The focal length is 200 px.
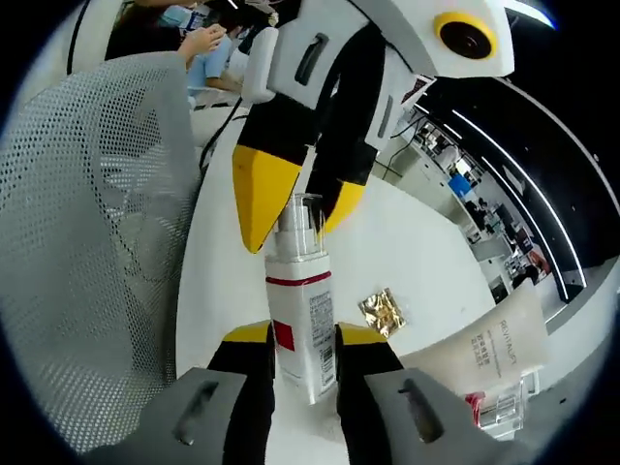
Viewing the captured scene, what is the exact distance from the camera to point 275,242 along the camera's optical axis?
9.9 cm

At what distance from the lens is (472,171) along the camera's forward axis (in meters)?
4.150

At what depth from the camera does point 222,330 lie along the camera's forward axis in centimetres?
15.1

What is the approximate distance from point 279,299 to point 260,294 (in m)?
0.105

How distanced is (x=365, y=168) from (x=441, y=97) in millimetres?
5809

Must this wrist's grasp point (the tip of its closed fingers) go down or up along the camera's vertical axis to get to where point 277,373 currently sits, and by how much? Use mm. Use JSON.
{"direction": "down", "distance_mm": 68}

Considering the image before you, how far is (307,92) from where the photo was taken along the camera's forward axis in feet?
0.207

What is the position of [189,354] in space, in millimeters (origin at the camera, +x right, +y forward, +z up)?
(-94, 123, -97)

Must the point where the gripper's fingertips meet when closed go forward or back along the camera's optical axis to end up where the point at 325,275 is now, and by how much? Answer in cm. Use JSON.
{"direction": "back", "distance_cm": 2.8}

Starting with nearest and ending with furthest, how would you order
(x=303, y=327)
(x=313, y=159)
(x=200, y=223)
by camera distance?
1. (x=303, y=327)
2. (x=200, y=223)
3. (x=313, y=159)

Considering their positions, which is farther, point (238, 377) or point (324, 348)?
point (324, 348)

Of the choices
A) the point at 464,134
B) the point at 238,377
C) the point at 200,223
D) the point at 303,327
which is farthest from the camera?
the point at 464,134

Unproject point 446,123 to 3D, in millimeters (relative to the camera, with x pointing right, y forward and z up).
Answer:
(3658, 3897, 2882)

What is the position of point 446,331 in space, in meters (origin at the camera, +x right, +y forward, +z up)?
(0.274, 0.301, -0.194)

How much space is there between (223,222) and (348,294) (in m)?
0.175

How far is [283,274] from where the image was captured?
0.309ft

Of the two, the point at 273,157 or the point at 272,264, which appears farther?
the point at 272,264

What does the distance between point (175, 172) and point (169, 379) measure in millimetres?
210

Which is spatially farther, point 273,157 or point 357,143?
point 357,143

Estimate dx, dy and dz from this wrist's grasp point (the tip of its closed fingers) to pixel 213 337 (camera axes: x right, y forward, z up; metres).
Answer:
(-0.089, 0.016, -0.032)

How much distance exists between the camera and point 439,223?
71.1 centimetres

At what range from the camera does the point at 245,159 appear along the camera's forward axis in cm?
6.9

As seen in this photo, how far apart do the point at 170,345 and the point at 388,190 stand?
622 mm

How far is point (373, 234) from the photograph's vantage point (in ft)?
1.204

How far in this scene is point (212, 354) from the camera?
5.28 inches

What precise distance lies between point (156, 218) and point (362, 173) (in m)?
0.192

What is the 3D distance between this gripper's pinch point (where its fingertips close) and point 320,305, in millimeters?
37
